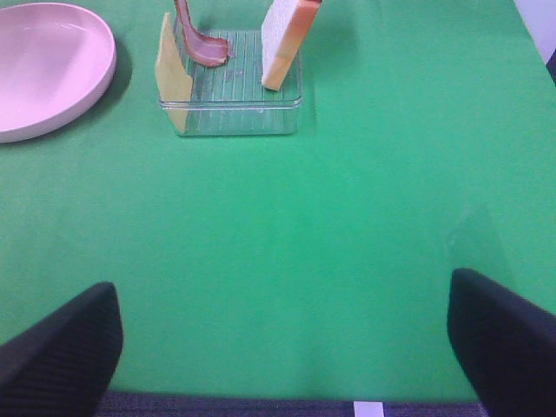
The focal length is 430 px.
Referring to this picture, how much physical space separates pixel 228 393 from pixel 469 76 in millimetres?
400

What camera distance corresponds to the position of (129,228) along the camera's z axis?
0.38 metres

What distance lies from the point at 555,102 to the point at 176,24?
40.6 cm

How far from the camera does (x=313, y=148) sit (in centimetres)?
42.7

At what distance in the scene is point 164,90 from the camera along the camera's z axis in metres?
0.40

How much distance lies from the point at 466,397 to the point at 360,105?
0.28 metres

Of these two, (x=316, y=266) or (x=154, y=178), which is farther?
(x=154, y=178)

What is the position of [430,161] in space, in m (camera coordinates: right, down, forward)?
(0.144, -0.030, 0.414)

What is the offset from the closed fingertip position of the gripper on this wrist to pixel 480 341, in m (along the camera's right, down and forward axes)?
(0.048, 0.004, -0.016)

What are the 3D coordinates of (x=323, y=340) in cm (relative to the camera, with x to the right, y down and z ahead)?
(3.4, 10.9, 32.3)

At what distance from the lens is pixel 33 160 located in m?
0.42

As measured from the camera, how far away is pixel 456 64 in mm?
491

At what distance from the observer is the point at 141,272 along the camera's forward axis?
35.5 cm

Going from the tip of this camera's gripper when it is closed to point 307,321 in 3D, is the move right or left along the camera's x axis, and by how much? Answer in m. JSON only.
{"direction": "right", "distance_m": 0.022}

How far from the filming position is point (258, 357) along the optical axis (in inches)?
12.47

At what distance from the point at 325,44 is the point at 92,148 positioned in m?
0.28

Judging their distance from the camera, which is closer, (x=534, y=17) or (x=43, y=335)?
(x=43, y=335)

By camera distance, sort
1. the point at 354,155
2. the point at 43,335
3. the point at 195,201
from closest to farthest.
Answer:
the point at 43,335, the point at 195,201, the point at 354,155

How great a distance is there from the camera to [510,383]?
0.09m

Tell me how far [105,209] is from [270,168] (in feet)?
0.50

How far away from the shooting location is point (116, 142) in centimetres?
43.5

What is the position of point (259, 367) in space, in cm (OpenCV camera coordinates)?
(-1.4, 12.6, 31.3)

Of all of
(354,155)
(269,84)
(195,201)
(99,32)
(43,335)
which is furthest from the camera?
(99,32)

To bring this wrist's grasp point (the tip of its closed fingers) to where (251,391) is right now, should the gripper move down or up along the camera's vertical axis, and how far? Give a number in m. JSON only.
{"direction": "down", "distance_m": 0.107}

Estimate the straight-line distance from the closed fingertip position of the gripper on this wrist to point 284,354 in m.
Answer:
0.22

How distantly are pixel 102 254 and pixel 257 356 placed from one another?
0.16 meters

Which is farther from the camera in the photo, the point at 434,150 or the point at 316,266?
the point at 434,150
